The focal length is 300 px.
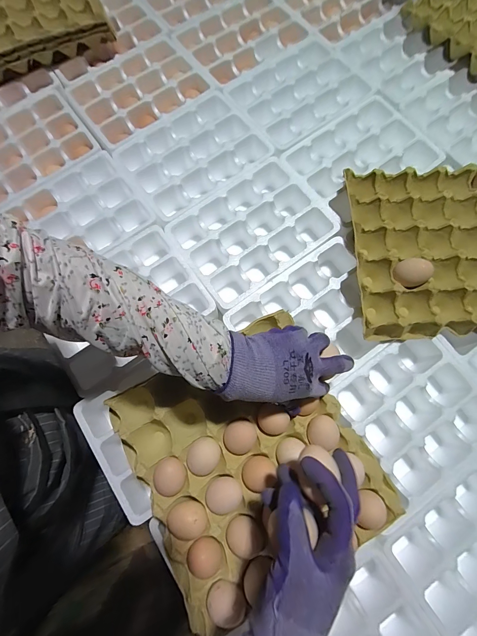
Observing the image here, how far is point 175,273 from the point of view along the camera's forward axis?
0.543m

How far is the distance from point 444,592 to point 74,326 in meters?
0.580

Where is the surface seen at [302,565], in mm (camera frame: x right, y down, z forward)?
(47, 181, 218)

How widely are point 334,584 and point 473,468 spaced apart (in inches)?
12.12

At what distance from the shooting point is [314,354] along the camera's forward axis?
12.80 inches

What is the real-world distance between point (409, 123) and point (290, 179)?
10.09 inches

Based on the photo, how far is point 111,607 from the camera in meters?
0.843

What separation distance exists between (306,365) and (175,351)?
5.46 inches

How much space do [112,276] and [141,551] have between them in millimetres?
1321

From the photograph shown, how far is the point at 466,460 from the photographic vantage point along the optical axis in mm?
407

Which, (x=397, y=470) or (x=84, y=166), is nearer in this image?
(x=397, y=470)

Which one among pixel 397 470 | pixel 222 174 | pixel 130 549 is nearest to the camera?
pixel 397 470

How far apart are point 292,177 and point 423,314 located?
309mm

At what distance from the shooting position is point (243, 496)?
363mm

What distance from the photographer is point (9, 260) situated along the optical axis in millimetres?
217

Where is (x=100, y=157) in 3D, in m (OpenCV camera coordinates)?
(-0.249, -0.289, 0.539)

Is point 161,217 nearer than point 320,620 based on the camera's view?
No

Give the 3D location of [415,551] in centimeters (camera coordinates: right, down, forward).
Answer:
(24.9, 32.9, 42.0)

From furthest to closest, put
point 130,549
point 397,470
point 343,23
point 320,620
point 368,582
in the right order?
1. point 130,549
2. point 343,23
3. point 397,470
4. point 368,582
5. point 320,620

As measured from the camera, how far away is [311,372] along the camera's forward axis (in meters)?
0.319

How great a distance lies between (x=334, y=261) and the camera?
0.553 meters

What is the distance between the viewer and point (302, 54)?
1.961 feet

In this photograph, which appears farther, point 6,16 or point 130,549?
point 130,549
